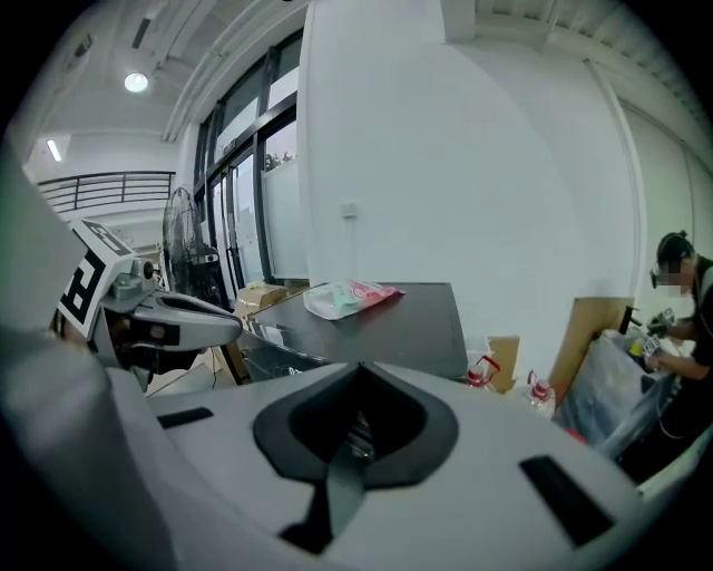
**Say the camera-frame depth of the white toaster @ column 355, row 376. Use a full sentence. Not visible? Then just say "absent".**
absent

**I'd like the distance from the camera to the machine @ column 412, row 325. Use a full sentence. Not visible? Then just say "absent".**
The z-distance from the camera to the machine @ column 412, row 325 is 336 millimeters.

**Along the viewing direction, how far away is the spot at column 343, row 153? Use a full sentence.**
The spot at column 343, row 153 is at a depth of 904 millimeters.

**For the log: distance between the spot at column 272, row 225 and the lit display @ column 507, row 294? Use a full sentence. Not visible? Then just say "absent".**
absent

